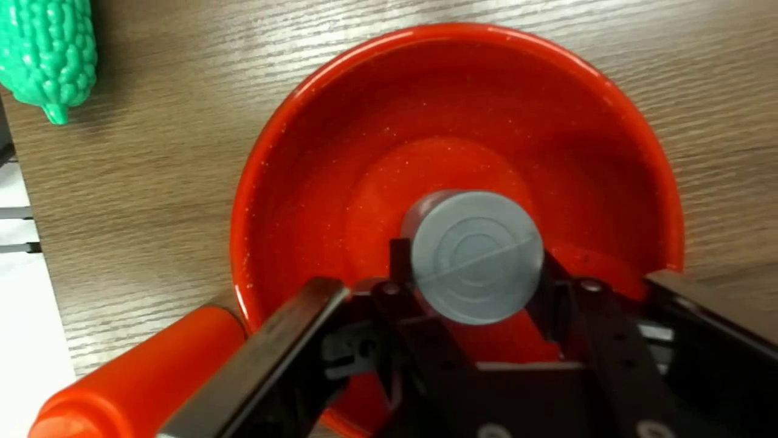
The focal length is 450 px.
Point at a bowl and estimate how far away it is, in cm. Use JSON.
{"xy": [454, 107], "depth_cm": 19.4}
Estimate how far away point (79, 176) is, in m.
0.228
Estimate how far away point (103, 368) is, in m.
0.165
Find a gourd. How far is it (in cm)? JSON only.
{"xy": [47, 32], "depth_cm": 18.4}
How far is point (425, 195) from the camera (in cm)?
21.0
